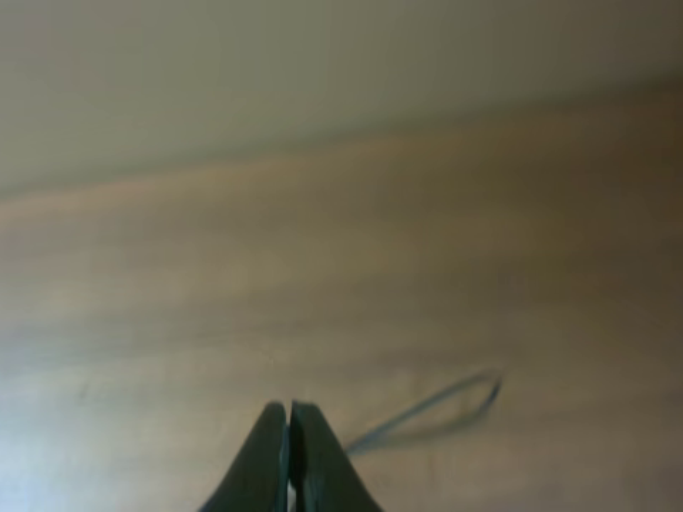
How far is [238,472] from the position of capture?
0.206 ft

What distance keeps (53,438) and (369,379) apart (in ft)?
0.897

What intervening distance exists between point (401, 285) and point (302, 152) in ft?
0.697

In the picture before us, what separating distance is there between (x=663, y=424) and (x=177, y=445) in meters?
0.379

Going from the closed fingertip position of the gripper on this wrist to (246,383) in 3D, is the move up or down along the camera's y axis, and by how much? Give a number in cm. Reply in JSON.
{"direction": "down", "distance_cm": 7.6}

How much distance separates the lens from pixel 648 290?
1.446 ft

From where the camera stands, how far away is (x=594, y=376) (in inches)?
15.61

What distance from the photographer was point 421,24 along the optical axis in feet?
1.504

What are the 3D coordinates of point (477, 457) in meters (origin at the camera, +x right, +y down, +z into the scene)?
(0.102, 0.153, 0.361)

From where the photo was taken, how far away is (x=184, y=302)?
1.444 feet

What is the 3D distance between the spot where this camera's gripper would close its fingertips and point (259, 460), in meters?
0.028

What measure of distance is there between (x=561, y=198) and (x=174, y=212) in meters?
0.416

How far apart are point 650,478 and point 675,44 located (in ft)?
1.515

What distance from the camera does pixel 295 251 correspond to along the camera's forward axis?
0.473 m

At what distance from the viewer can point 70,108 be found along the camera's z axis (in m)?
0.443

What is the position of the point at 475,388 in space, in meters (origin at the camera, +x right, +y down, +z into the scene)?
(0.109, 0.109, 0.391)

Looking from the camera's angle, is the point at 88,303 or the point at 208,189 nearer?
the point at 88,303

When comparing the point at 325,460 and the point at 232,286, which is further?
the point at 232,286

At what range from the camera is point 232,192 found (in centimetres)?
52.0

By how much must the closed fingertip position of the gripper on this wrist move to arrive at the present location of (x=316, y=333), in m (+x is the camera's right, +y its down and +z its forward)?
(-0.013, 0.036, 0.326)

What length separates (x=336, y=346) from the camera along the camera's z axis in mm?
413

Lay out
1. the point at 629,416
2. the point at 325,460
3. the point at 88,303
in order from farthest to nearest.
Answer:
1. the point at 88,303
2. the point at 629,416
3. the point at 325,460

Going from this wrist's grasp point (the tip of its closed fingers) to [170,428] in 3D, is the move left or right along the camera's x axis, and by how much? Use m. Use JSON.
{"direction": "left", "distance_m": 0.133}

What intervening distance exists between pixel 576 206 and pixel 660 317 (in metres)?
0.131

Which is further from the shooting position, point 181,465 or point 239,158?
point 239,158

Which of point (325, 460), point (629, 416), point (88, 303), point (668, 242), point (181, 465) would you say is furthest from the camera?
point (668, 242)

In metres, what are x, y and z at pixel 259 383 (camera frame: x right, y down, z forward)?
(-0.071, 0.110, 0.394)
